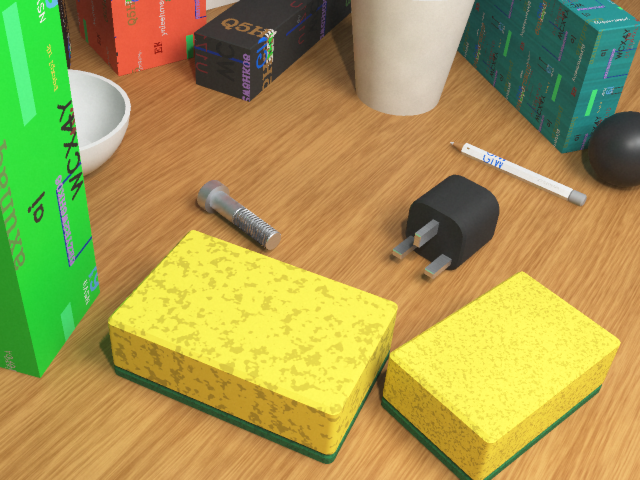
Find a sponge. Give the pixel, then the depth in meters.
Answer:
(497,376), 0.369 meters

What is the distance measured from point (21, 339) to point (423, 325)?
198mm

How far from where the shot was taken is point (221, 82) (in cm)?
59.7

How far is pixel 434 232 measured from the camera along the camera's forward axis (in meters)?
0.46

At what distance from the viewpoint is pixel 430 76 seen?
57.5cm

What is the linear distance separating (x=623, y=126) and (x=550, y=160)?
5.9cm

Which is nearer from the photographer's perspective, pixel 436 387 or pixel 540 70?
pixel 436 387

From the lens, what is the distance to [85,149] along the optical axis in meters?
0.48

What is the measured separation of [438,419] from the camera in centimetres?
36.6

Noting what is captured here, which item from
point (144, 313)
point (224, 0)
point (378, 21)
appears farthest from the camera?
point (224, 0)

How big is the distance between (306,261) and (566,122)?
21.1 cm

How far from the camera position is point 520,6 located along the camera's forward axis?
0.58 metres

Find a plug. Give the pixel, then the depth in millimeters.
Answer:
(449, 224), 455 millimeters

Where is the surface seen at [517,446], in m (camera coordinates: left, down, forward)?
(-0.087, 0.091, 0.371)

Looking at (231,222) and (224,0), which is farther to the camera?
(224,0)

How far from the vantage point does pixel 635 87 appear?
64.9cm

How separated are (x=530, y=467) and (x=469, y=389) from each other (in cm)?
5.1

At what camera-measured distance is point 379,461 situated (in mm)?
376

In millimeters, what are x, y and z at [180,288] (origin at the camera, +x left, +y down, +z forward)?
(66, 23, 397)
